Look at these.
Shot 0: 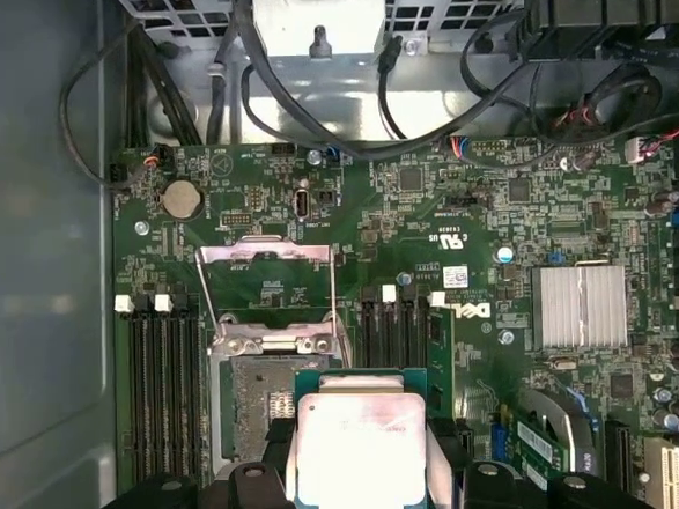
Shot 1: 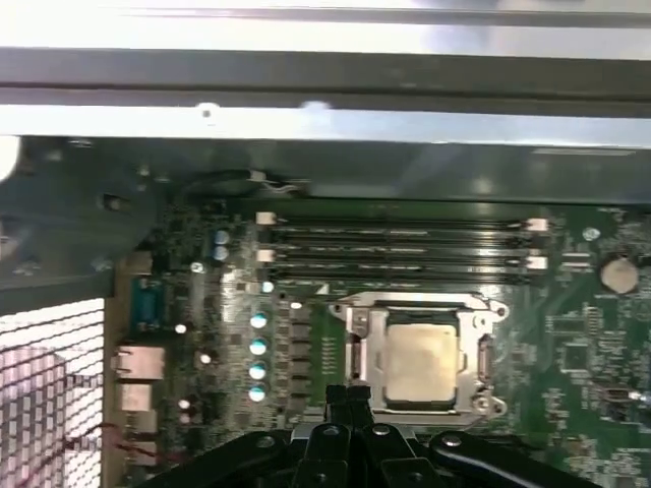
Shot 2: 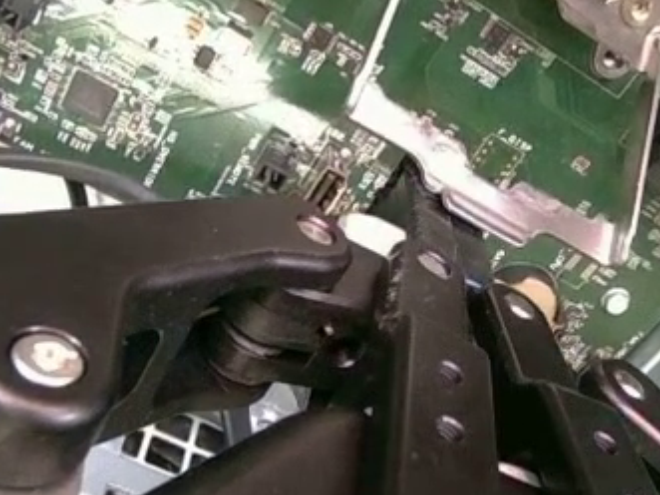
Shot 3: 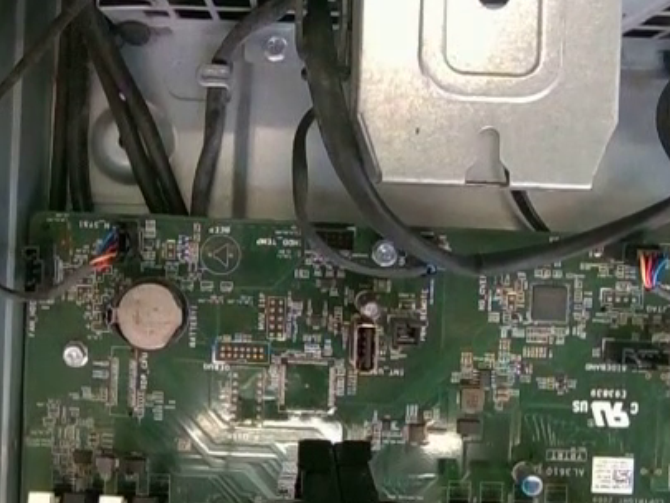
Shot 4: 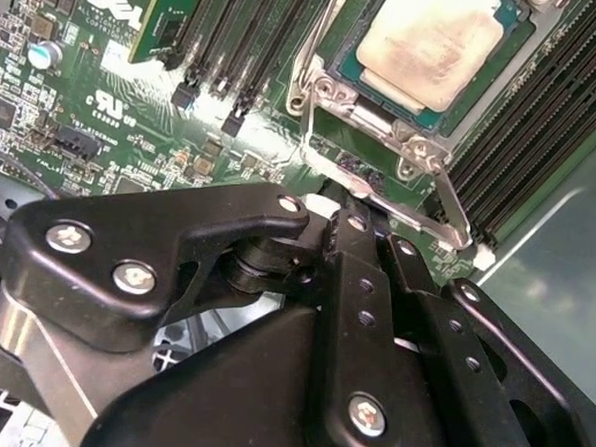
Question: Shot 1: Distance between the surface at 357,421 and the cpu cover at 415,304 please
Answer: roughly 0.113 m

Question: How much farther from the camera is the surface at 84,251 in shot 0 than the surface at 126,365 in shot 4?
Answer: 0.158 m

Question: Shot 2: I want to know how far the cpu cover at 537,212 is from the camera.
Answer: roughly 0.196 m

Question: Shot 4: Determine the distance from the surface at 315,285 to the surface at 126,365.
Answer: roughly 0.046 m

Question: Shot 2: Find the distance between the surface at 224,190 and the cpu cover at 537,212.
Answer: roughly 0.079 m

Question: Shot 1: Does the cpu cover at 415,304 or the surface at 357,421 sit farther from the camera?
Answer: the cpu cover at 415,304

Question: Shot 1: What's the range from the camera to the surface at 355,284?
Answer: roughly 0.232 m

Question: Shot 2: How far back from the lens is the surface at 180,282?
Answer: roughly 0.092 m

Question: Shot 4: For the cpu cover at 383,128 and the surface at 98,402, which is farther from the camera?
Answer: the cpu cover at 383,128

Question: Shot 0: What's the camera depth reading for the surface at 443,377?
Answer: roughly 0.219 m

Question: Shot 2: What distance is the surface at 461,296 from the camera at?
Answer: roughly 0.122 m

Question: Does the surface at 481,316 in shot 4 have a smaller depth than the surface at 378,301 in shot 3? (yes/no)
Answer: yes

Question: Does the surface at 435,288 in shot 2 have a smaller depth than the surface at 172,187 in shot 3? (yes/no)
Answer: yes

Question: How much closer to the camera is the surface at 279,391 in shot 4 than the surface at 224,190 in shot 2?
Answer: 0.137 m

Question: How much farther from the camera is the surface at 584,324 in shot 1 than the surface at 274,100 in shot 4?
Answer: 0.048 m

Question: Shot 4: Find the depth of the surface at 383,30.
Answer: roughly 0.160 m

